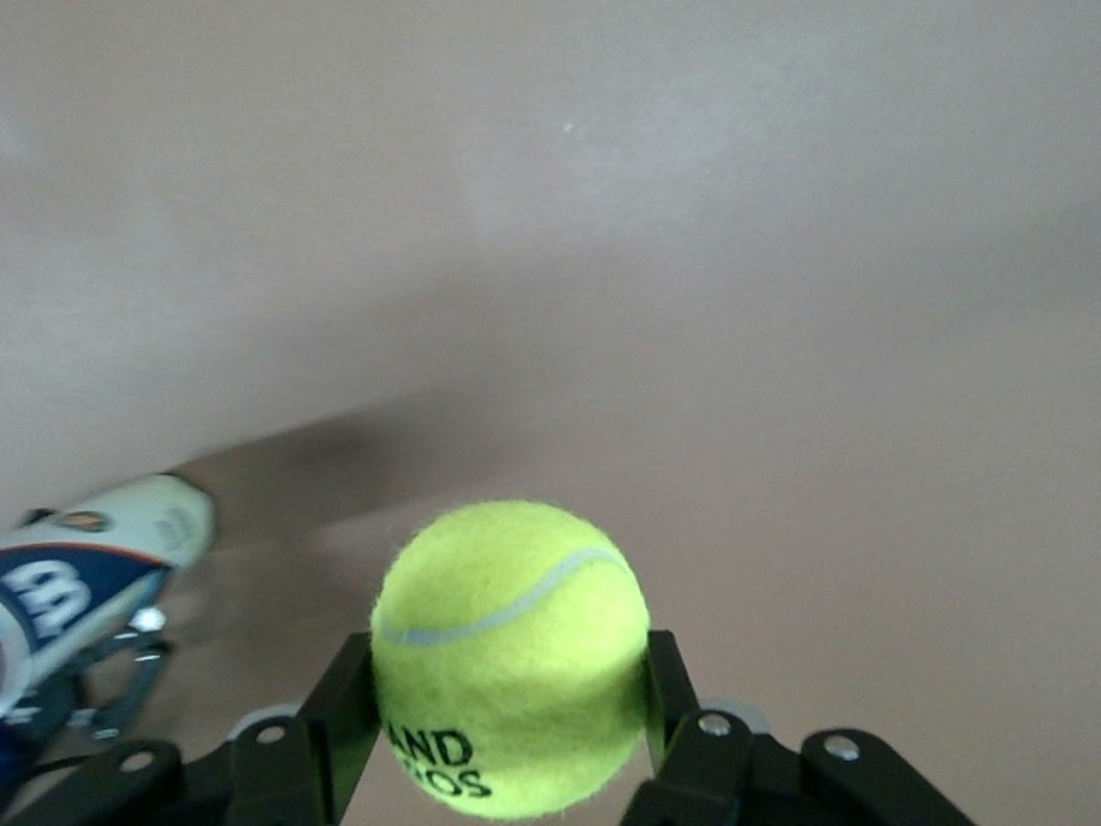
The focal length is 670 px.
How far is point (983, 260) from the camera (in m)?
0.462
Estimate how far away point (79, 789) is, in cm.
9.7
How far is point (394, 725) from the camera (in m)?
0.136
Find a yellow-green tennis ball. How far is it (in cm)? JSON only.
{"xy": [510, 620], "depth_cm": 13.2}
